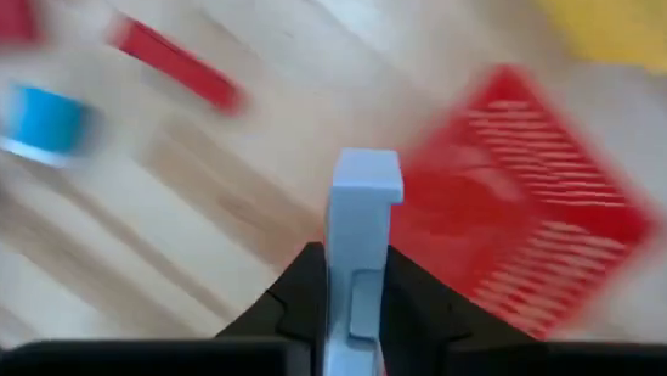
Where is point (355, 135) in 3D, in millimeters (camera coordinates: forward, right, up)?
(228, 12, 30)

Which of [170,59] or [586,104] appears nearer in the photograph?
[170,59]

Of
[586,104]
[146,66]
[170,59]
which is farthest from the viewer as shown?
[586,104]

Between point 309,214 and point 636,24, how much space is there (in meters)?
0.176

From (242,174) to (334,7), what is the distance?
10.6cm

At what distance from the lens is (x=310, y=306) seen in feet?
0.228

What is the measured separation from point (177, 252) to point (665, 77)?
0.301m

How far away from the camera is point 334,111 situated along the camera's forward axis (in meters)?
0.226

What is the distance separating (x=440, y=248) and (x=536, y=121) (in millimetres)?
92

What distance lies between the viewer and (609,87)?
235 millimetres

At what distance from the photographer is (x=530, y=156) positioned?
0.236m

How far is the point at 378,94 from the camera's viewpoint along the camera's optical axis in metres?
0.226

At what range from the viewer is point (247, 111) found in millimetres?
222

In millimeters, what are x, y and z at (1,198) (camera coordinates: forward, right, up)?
(217, -192, -6)

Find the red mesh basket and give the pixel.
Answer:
(520, 203)

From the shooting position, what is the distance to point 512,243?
0.790 ft

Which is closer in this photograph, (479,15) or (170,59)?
(170,59)

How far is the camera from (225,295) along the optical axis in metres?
0.233
